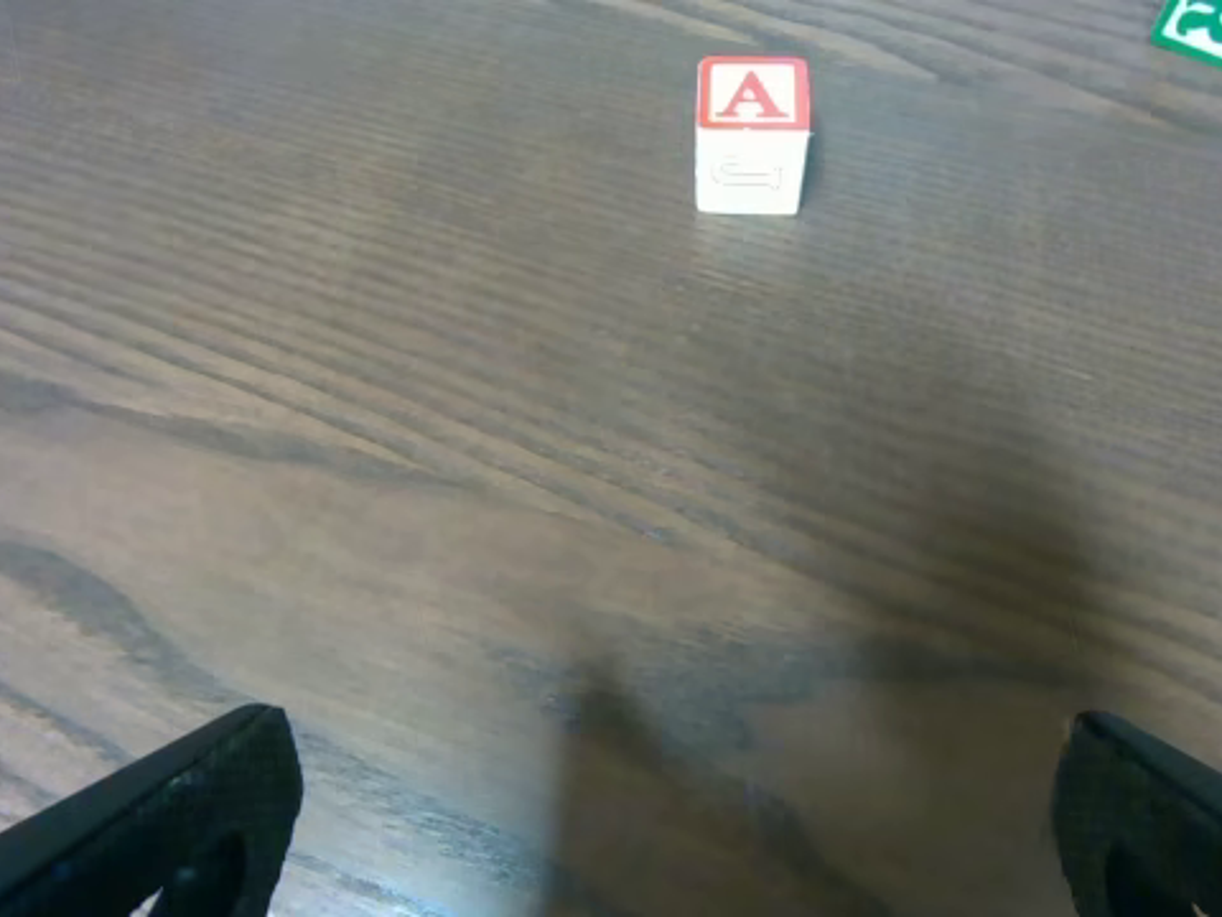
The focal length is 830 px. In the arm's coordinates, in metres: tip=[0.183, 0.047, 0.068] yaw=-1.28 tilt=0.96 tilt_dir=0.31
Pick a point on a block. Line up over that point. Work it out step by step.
Block: at (749, 87)
Where the gripper would land: (668, 821)
Error right in the image ≈ 0.021 m
Error up in the image ≈ 0.179 m
Image right, in the arm's axes = (cos(yaw), sin(yaw)) = (cos(-1.28), sin(-1.28)) = (0.287, -0.958)
Image up, in the arm's axes = (-sin(yaw), cos(yaw)) = (0.958, 0.287)
Move = error right × image right + error up × image up = 0.021 × (0.287, -0.958) + 0.179 × (0.958, 0.287) = (0.178, 0.031) m
Goal = tip + move = (0.183, 0.047) + (0.178, 0.031) = (0.361, 0.078) m
Length of the move = √(0.178² + 0.031²) = 0.181 m
Lined up before the move (within 0.02 m)? 0.181 ≥ 0.02, so no
